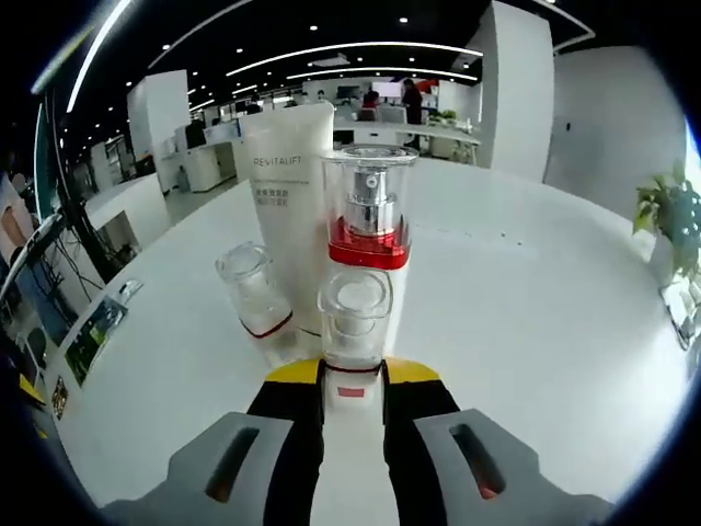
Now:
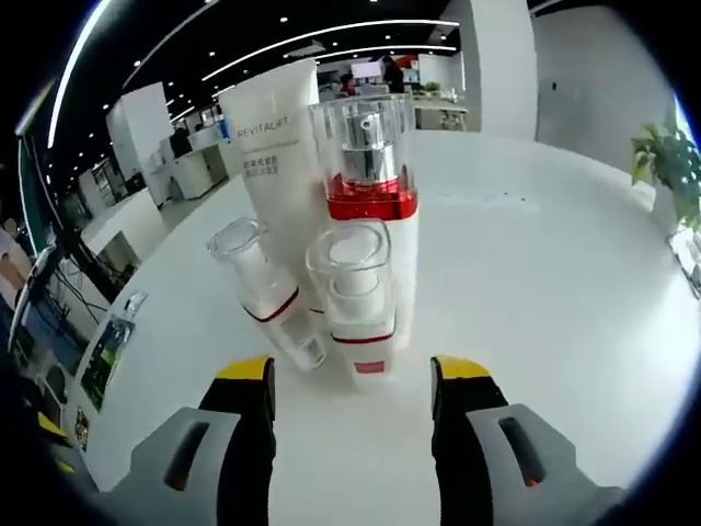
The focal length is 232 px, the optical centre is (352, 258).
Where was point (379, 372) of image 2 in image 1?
[358, 397]
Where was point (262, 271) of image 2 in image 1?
[262, 294]
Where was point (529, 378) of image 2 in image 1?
[498, 417]
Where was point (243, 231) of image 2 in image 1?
[250, 258]
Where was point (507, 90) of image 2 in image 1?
[522, 126]
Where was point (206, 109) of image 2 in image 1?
[225, 104]
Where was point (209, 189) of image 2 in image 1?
[216, 185]
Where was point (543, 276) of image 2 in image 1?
[527, 321]
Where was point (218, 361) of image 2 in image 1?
[206, 362]
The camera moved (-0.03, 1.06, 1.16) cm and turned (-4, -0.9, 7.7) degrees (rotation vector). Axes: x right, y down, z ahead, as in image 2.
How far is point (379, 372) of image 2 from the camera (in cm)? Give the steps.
In image 1: (358, 397)
Lens distortion: too large to triangulate
Depth ≈ 11.2 cm
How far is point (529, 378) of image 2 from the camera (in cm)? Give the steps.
In image 1: (498, 417)
Lens distortion: too large to triangulate
Depth ≈ 12.2 cm
